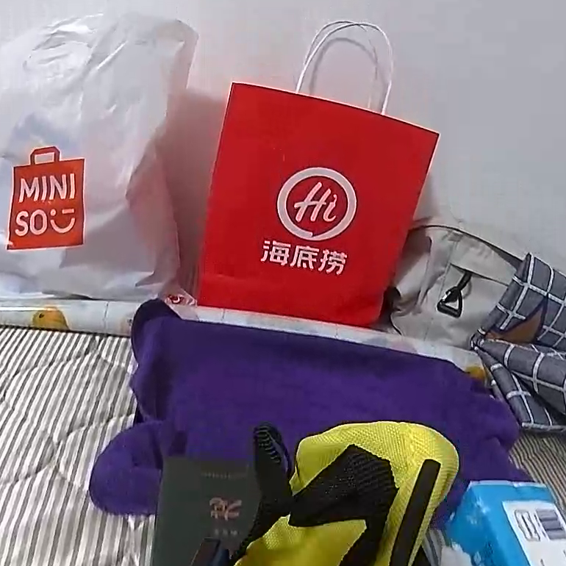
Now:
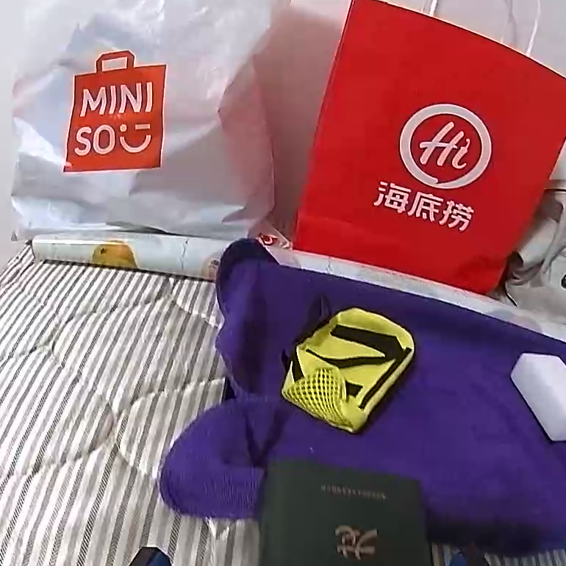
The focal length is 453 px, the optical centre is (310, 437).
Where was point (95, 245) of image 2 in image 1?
[34, 311]
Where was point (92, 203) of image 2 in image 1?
[31, 275]
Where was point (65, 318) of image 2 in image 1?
[13, 372]
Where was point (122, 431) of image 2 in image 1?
[61, 456]
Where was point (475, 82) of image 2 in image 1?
[338, 145]
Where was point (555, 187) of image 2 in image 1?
[423, 225]
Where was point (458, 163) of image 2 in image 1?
[328, 217]
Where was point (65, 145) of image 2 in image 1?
[8, 226]
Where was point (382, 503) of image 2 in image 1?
[247, 483]
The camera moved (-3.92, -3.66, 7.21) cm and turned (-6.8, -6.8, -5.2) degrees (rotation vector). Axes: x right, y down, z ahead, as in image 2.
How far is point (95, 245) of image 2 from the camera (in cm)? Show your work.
In image 1: (34, 311)
Lens distortion: too large to triangulate
Depth ~ 33.6 cm
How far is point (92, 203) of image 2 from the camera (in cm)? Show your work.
In image 1: (31, 275)
Lens distortion: too large to triangulate
Depth ~ 31.6 cm
